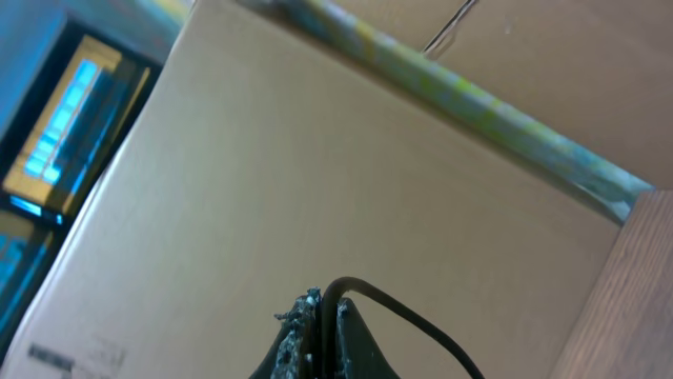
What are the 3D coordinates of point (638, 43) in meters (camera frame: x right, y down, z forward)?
(0.275, -0.130, 0.306)

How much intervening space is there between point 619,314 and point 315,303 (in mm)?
601

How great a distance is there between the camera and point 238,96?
50.0cm

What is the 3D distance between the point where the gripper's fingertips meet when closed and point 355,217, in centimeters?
42.6

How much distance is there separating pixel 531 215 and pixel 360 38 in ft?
1.287

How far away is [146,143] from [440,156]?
1.435 ft

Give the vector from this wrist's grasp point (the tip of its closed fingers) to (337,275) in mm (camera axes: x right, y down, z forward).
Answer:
(5, 98, 424)

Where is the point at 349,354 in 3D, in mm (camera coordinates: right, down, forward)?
(3, 31, 62)

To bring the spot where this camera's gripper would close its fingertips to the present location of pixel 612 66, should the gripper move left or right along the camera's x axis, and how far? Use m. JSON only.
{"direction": "right", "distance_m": 0.284}

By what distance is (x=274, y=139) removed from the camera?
0.506 m

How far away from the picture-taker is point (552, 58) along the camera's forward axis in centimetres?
37.8

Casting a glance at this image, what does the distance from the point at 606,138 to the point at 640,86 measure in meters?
0.137

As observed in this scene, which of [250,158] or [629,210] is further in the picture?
[629,210]

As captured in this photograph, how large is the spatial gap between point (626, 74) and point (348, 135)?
327 millimetres

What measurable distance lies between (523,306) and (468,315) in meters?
0.091

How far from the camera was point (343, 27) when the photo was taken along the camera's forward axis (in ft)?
1.743

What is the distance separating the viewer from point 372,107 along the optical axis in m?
0.518

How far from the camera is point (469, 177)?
0.534 meters

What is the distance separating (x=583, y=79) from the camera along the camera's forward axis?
384mm

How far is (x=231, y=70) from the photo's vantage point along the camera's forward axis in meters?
0.499

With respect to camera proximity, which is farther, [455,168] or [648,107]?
[455,168]

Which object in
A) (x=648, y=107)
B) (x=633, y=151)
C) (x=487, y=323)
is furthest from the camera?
(x=487, y=323)

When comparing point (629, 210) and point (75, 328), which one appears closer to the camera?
point (75, 328)

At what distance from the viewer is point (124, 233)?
0.492 metres

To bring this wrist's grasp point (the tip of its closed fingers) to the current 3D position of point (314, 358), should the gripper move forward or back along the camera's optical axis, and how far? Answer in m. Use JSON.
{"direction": "back", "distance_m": 0.032}

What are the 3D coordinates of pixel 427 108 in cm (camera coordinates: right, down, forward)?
(14.8, -12.4, 53.8)

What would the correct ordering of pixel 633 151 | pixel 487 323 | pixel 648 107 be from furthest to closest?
pixel 487 323, pixel 633 151, pixel 648 107
